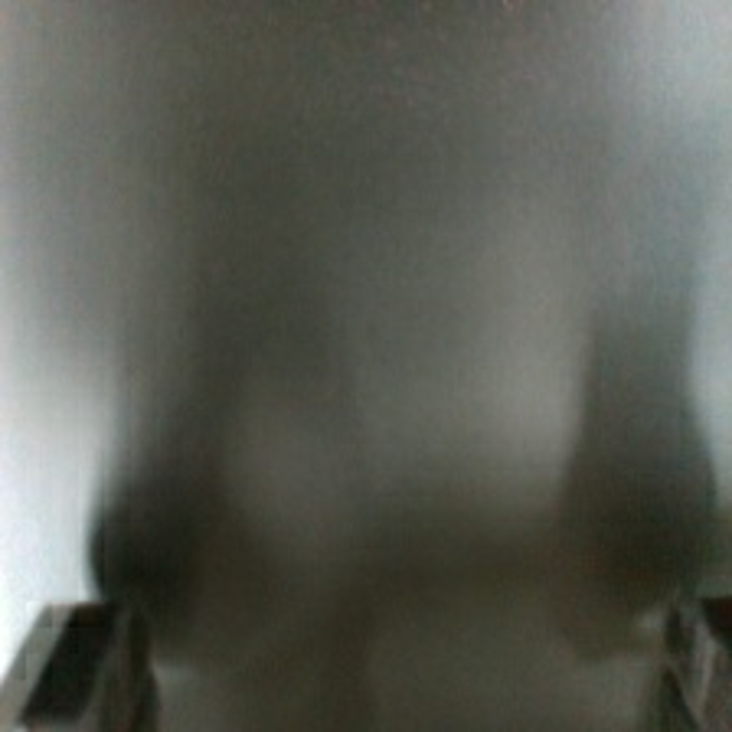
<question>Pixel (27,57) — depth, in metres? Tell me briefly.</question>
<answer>Roughly 0.062 m.</answer>
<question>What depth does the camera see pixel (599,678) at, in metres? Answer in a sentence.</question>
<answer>I'd estimate 0.092 m.</answer>
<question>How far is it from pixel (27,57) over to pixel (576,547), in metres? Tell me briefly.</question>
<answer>Approximately 0.086 m.</answer>
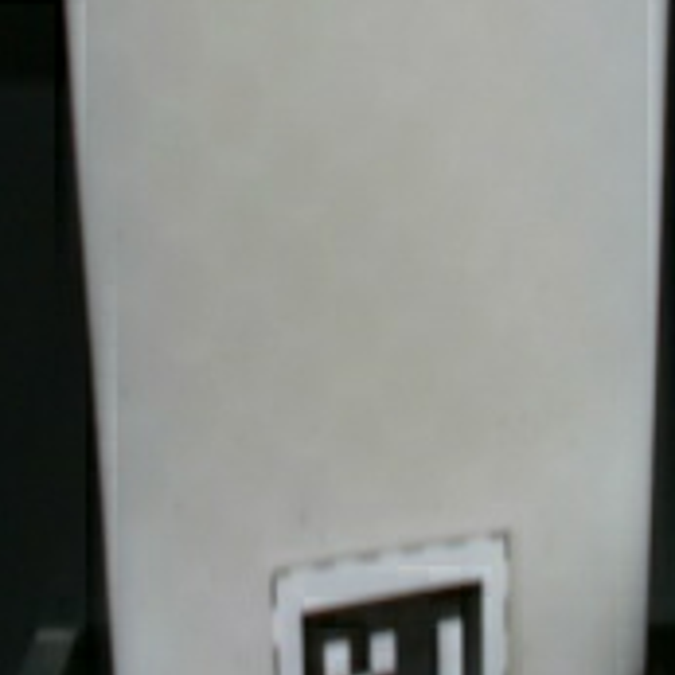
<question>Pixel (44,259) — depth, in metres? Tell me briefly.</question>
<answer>Roughly 0.213 m.</answer>
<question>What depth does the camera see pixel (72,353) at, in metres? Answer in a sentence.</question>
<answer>I'd estimate 0.218 m.</answer>
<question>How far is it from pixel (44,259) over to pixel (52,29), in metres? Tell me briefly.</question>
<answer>Approximately 0.043 m.</answer>
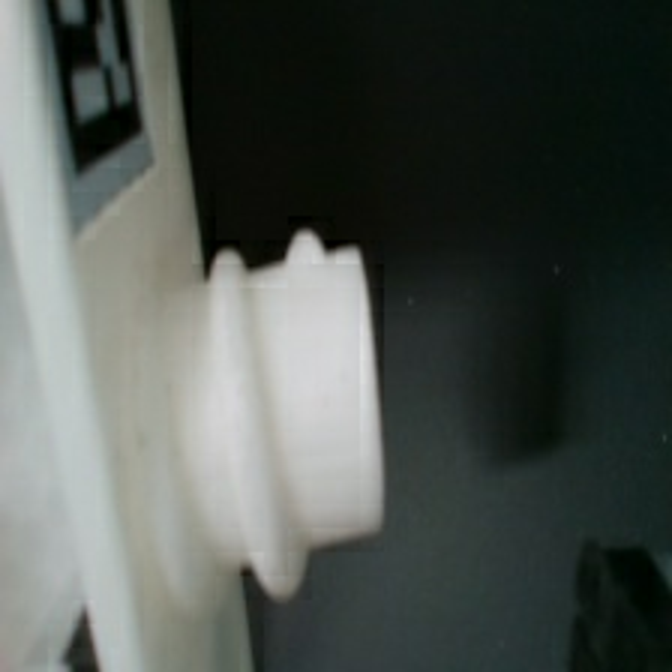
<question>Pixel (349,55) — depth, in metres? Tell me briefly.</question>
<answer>Roughly 0.083 m.</answer>
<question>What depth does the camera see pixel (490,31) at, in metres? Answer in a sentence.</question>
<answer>I'd estimate 0.084 m.</answer>
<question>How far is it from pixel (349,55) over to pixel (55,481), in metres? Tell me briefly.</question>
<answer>Approximately 0.070 m.</answer>
